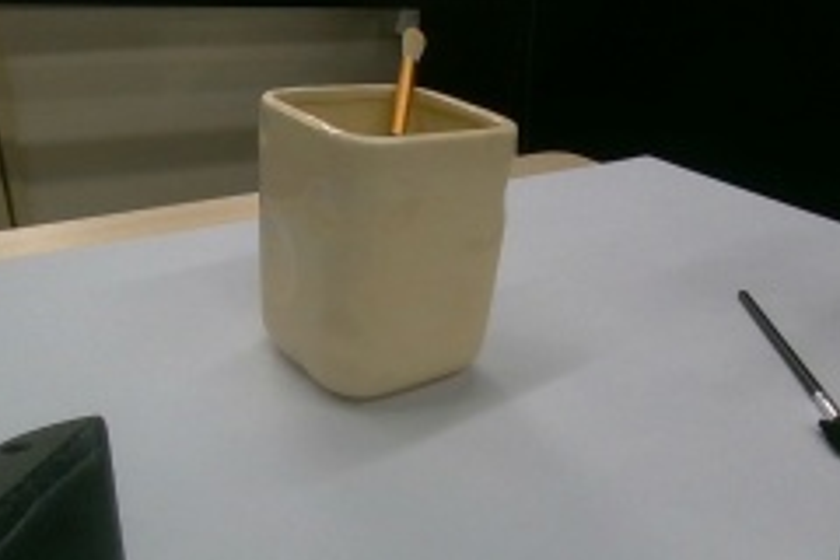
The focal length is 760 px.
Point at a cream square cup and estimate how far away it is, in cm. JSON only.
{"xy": [383, 204], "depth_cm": 26.5}
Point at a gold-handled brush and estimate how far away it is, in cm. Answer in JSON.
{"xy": [414, 43], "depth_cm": 33.0}
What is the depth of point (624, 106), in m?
1.374
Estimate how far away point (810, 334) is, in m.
0.415
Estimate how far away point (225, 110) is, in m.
1.583
